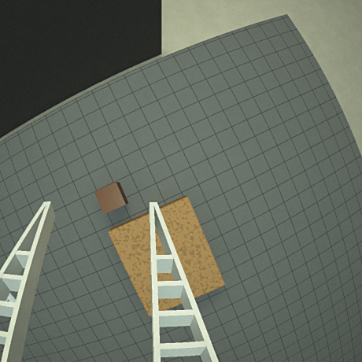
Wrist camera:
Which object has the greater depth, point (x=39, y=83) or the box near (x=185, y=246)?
Point (x=39, y=83).
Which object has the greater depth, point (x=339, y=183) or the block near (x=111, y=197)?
Point (x=339, y=183).
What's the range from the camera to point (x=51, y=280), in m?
0.237 metres or so.
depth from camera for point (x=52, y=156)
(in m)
Maybe 0.240 metres.
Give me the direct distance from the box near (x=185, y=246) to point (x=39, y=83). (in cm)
Roughly 77.3 centimetres in a straight line.
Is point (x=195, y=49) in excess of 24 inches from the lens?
Nope
